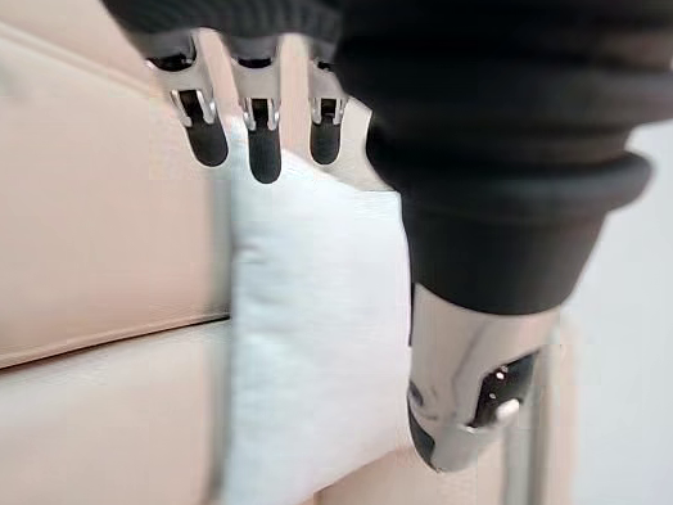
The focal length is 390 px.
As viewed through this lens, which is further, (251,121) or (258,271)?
(258,271)

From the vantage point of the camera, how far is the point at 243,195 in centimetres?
36.4

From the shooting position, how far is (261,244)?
0.360 m

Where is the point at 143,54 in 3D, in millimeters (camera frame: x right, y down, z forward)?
(-50, -51, 98)

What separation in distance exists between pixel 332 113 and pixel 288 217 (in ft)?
0.661

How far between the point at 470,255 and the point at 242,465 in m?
0.382

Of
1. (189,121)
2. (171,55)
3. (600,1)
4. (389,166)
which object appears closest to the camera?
(600,1)

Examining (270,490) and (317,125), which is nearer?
(317,125)

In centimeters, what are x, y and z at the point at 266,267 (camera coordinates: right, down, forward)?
(-6.6, 1.4, 35.8)

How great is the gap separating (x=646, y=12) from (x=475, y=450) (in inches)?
3.58

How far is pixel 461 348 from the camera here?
74 mm

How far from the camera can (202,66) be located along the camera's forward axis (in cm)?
12.1

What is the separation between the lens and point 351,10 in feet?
0.174

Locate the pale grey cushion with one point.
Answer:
(314, 320)

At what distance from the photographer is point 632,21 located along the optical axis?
0.141ft

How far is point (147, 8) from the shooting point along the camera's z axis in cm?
6.8

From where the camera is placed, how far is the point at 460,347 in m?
0.074

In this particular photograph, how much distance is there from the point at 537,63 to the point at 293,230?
0.317m
